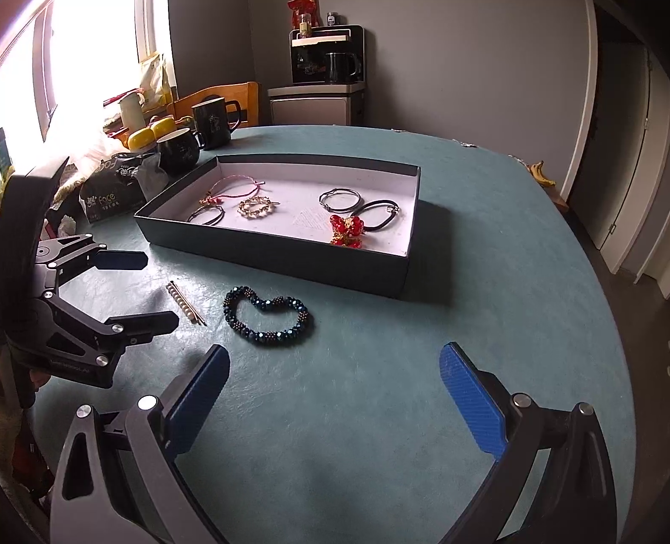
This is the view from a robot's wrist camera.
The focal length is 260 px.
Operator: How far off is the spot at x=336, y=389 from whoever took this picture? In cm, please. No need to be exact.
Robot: 15 centimeters.
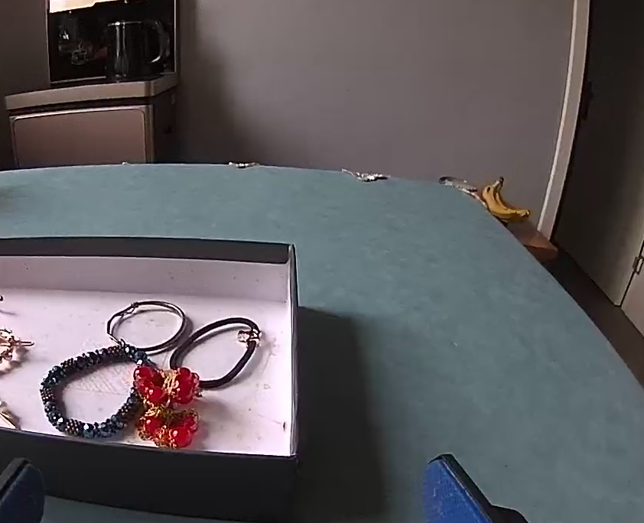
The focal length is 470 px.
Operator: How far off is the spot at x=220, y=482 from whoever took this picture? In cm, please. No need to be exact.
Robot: 15 centimeters.
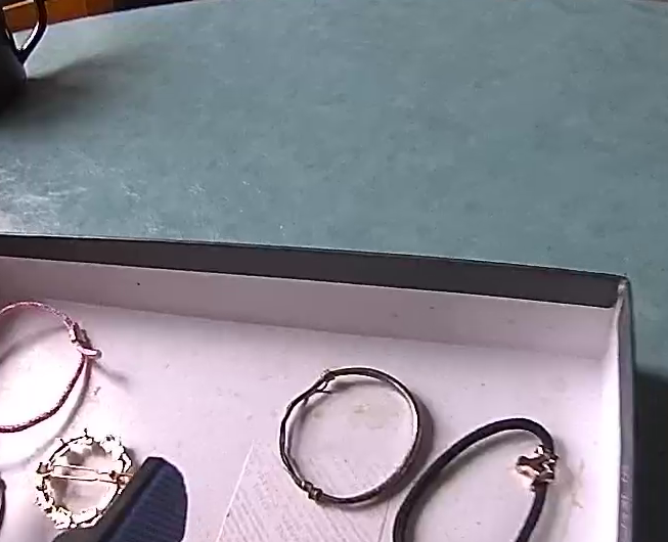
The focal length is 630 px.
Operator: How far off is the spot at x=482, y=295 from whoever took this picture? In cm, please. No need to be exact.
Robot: 20 centimeters.
